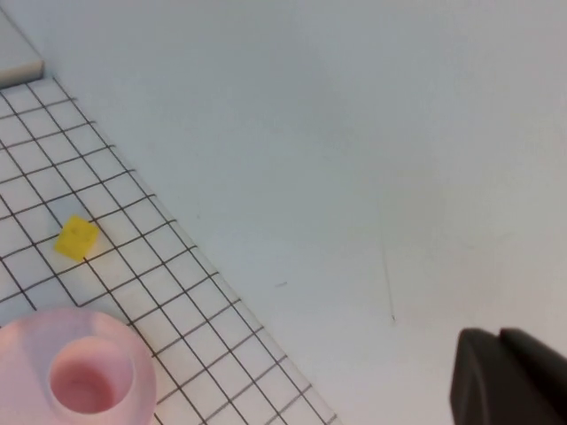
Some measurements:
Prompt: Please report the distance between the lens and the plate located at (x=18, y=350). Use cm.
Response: approximately 53.5 centimetres

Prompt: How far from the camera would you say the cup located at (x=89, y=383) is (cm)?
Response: approximately 54.5 centimetres

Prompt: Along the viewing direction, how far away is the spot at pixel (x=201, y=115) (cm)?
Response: approximately 56.1 centimetres

